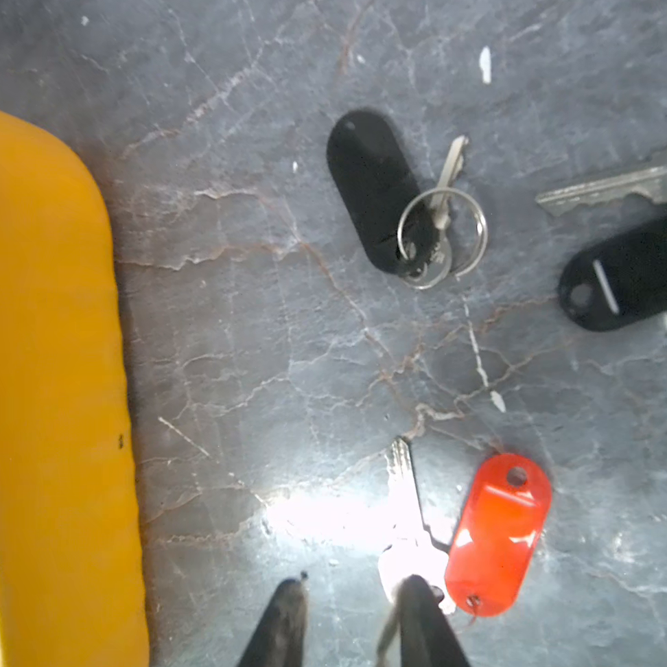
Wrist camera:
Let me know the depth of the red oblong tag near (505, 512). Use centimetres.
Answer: 13.7
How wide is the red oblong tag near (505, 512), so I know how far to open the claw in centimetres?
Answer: 2.2
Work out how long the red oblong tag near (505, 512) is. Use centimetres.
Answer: 4.9
